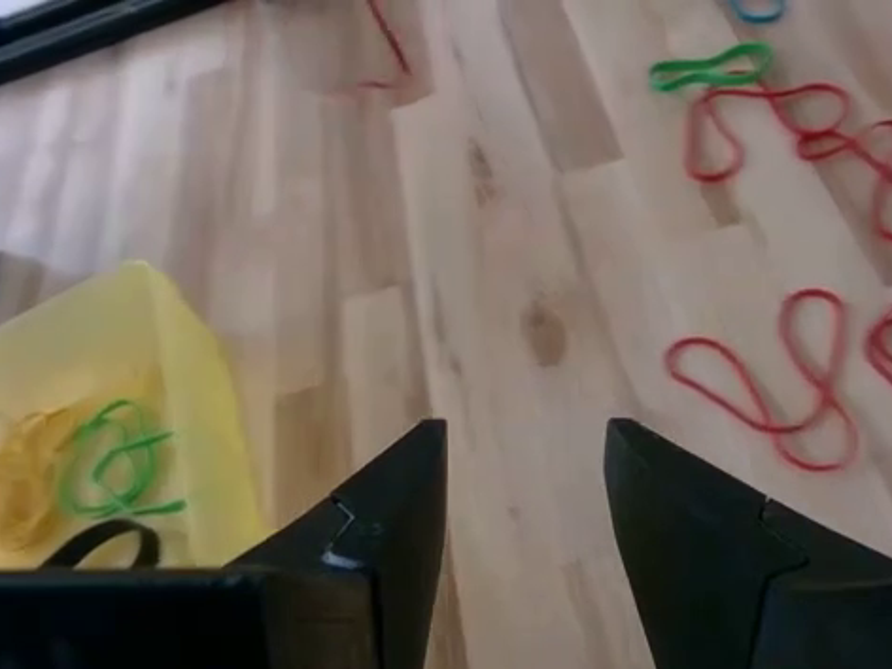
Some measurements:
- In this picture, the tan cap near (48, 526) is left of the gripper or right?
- not in frame
